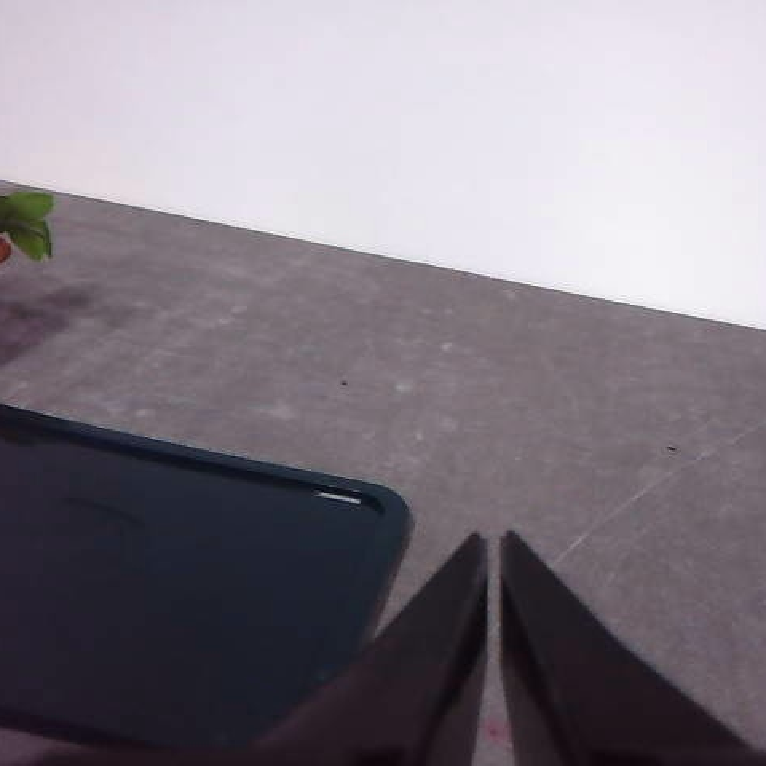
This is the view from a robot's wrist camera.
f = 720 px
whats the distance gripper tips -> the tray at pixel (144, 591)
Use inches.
About 9.1 inches from the tray at pixel (144, 591).

